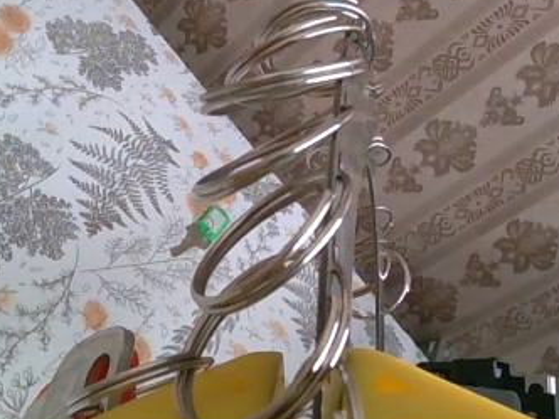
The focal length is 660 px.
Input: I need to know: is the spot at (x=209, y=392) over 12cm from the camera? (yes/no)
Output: no
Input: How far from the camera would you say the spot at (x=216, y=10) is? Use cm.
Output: Around 74.4cm.
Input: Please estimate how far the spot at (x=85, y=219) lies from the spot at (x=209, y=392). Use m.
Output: Best guess: 0.457m.
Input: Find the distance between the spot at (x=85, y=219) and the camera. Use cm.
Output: 51.5cm from the camera.
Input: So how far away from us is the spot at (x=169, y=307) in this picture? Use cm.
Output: It's about 53.2cm away.
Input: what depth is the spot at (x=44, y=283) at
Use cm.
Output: 46.2cm or so.
